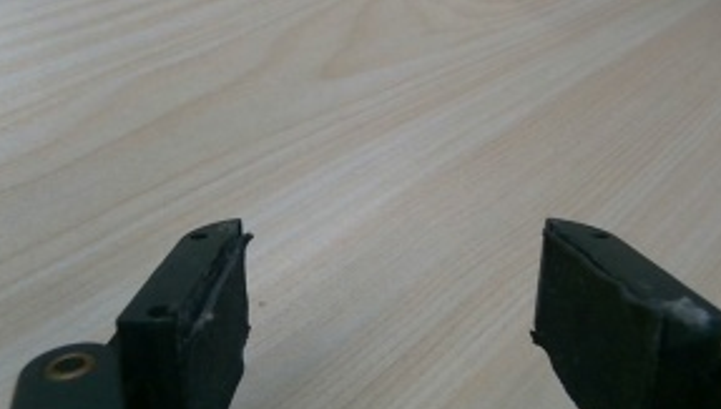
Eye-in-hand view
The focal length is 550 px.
The distance between the lens and the surface at (413, 277) is sixteen centimetres.
The 3D distance between the surface at (413, 277) and the surface at (33, 201) comes to eleven centimetres.
Measured from the camera, the surface at (33, 201) is fourteen centimetres away.
Measured from the camera, the surface at (689, 74) is twenty-seven centimetres away.
In camera coordinates, the surface at (106, 380) has a depth of six centimetres.
The surface at (116, 249) lies at roughly fourteen centimetres from the camera.
